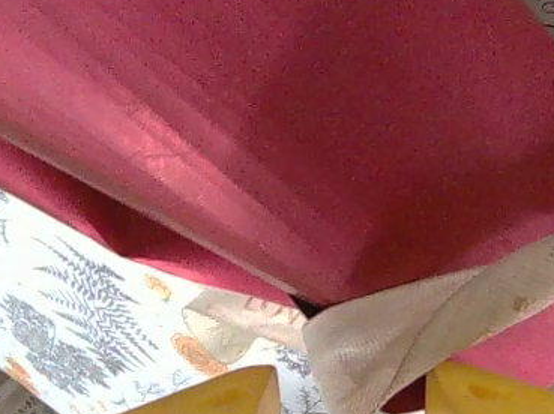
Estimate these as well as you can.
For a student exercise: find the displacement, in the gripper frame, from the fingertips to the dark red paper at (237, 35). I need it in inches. left 0.6 inches, up 2.1 inches and forward 0.5 inches
